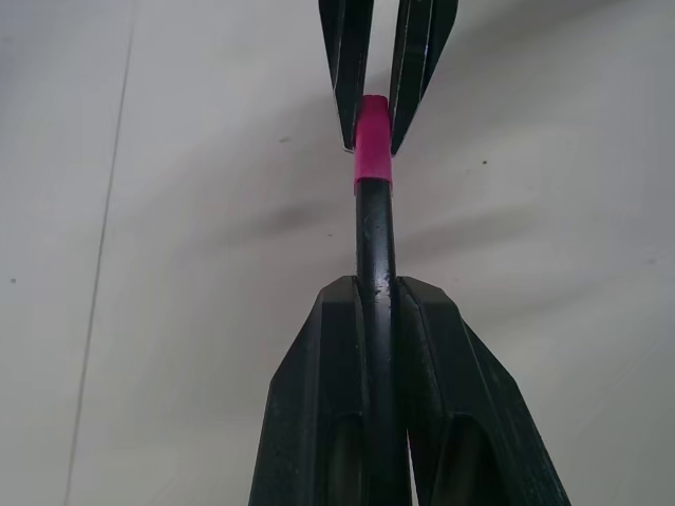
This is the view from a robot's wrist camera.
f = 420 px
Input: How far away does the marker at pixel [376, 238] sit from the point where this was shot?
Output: Relative to the camera, the marker at pixel [376, 238] sits at a depth of 9.7 centimeters.
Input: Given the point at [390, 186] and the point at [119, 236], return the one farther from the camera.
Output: Out of the point at [390, 186] and the point at [119, 236], the one further from the camera is the point at [119, 236].
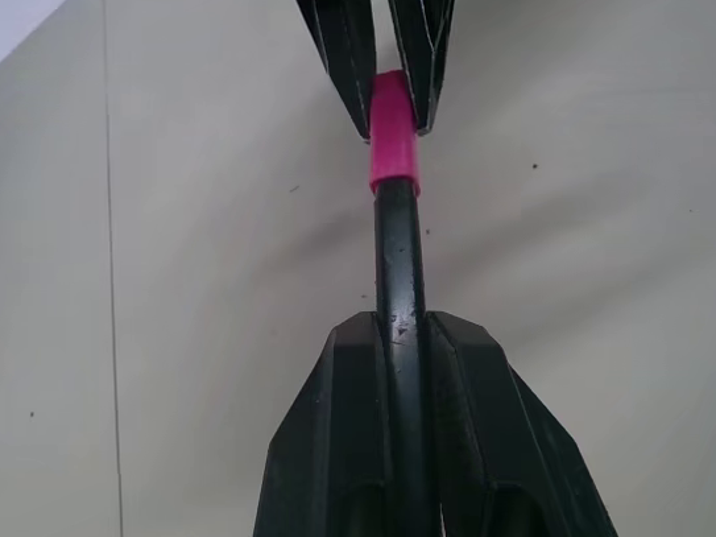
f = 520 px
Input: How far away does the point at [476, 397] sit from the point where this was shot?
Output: Relative to the camera, the point at [476, 397] sits at a depth of 6.7 centimeters.
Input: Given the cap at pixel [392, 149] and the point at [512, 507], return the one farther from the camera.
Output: Out of the cap at pixel [392, 149] and the point at [512, 507], the one further from the camera is the cap at pixel [392, 149].
